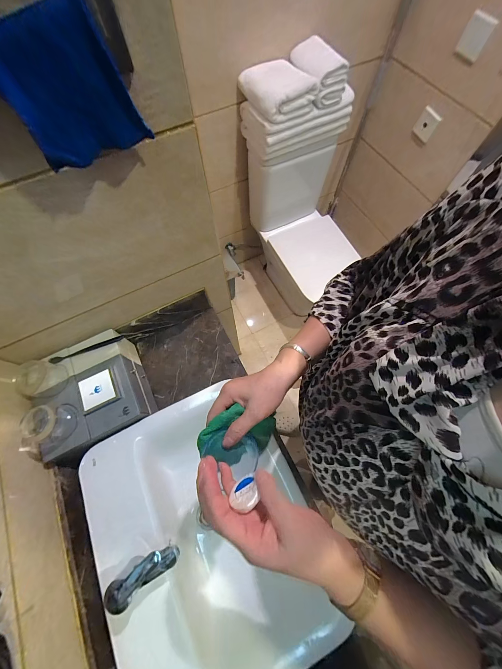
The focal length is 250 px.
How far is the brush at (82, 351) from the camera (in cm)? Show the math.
Edge pixels: (49, 362), (125, 336)
Actual span across the view: about 21.3 cm
Span in pixels = sqrt((125 - 49)^2 + (362 - 336)^2) = 80 px
Depth = focal length * actual span / span in pixels = 250 * 21.3 / 80 = 66.6 cm
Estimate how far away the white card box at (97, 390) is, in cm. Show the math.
Edge pixels: (81, 398), (113, 383)
Actual span across the view: about 8.6 cm
Span in pixels = sqrt((113 - 81)^2 + (398 - 383)^2) = 35 px
Depth = focal length * actual span / span in pixels = 250 * 8.6 / 35 = 61.4 cm
